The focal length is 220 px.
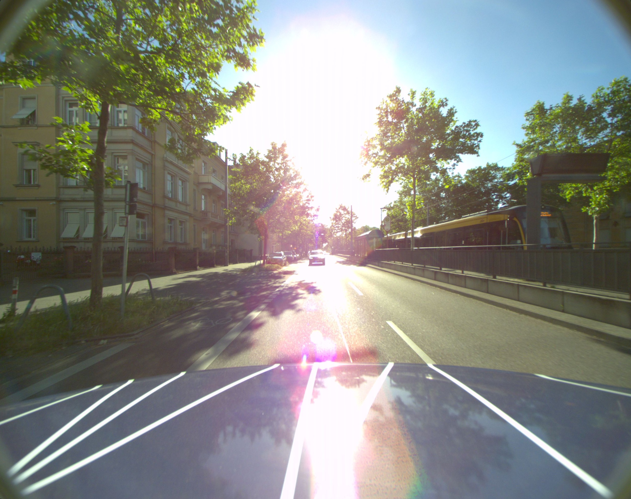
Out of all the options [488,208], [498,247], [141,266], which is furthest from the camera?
[488,208]

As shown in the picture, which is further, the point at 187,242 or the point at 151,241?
the point at 187,242

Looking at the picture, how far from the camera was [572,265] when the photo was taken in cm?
444

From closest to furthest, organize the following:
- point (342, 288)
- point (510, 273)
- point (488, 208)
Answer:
point (510, 273) → point (342, 288) → point (488, 208)

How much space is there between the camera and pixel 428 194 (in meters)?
47.4

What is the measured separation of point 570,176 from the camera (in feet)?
18.4

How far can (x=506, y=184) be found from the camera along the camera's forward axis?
3154 cm

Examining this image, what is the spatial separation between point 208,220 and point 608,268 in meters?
28.2

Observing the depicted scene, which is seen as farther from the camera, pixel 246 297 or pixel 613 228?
pixel 613 228

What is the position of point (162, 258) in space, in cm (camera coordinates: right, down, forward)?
(-1278, 54, 1843)

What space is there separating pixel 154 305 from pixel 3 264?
10.7 meters

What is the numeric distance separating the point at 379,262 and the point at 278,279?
9.86 metres

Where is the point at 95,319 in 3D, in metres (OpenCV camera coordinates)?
(-4.56, 1.39, 4.57)

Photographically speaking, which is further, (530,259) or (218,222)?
(218,222)

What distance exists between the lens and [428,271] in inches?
430

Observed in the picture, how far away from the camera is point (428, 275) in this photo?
9992 millimetres

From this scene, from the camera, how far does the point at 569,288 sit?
14.7ft

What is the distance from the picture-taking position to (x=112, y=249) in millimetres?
15766

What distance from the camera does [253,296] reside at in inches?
343

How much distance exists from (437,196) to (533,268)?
4735cm

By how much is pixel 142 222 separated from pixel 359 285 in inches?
674

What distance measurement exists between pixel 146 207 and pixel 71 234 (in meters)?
4.92

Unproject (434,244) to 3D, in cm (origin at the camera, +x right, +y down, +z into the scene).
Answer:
(905, -60, 1701)
